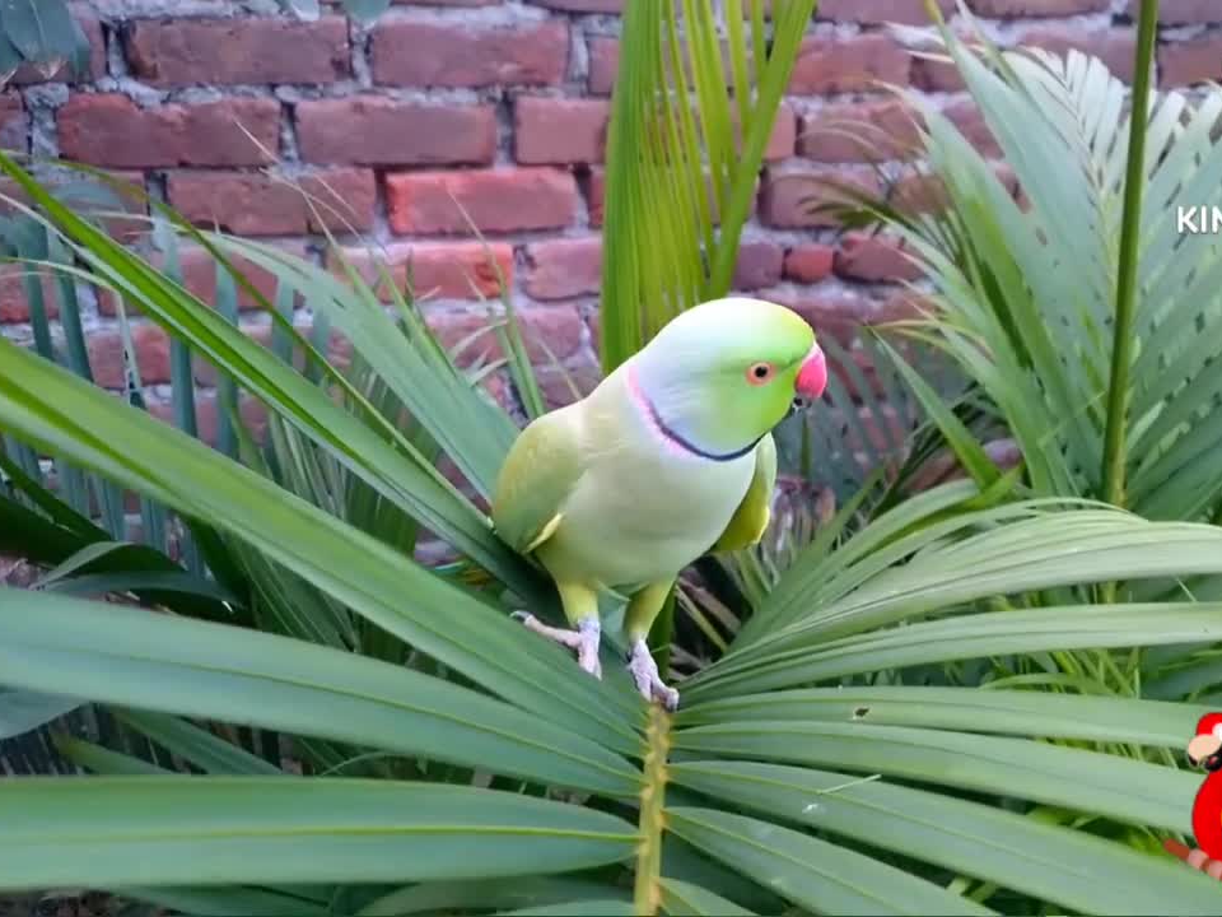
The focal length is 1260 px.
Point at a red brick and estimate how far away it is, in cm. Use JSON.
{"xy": [167, 133], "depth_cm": 130.2}
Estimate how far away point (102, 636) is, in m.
0.429
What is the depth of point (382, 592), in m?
0.514
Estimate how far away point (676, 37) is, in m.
0.879
